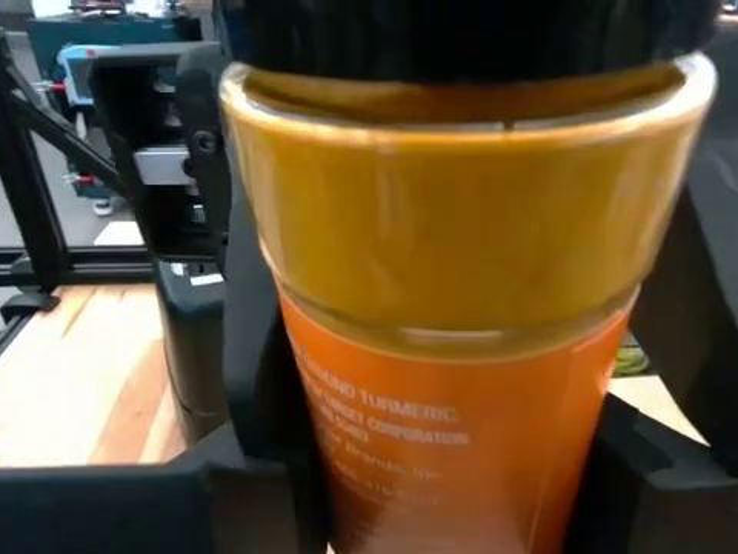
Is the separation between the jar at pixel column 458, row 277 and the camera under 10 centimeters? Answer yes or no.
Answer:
Yes
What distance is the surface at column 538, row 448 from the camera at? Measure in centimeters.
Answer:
6.0 centimeters
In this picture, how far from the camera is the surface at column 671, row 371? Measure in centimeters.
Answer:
7.6 centimeters
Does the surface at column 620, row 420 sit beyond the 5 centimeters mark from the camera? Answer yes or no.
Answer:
Yes
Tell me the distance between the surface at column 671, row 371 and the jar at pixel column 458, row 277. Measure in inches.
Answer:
2.0 inches
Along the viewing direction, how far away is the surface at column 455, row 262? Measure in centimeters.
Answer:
4.6 centimeters
